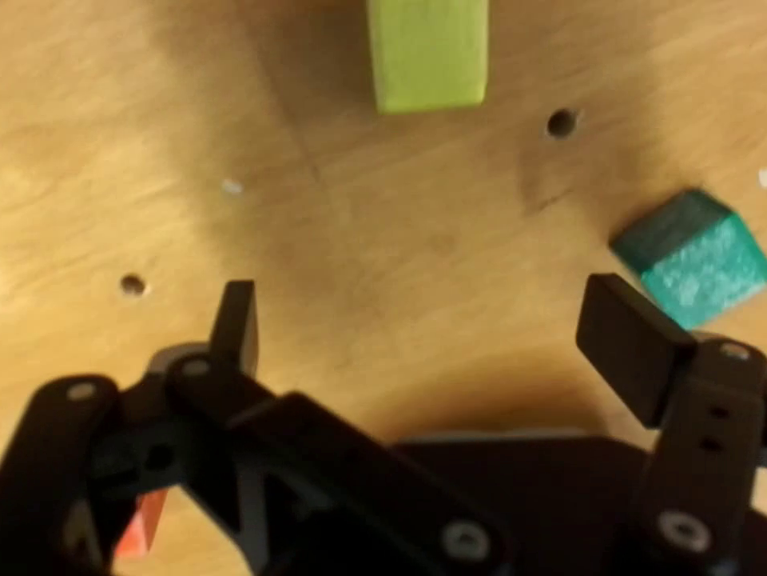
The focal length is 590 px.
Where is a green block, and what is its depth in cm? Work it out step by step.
Location: (702, 257)
Edge pixels: (658, 205), (726, 310)
Size in pixels = √((726 − 658)² + (310 − 205)²) = 125 px
Real size ≈ 3.8 cm
Distance = focal length × real size ÷ size in pixels = 590 × 3.8 ÷ 125 = 17.9 cm
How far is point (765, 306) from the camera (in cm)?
20.7
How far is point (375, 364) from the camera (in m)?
0.220
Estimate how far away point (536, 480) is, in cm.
8.4
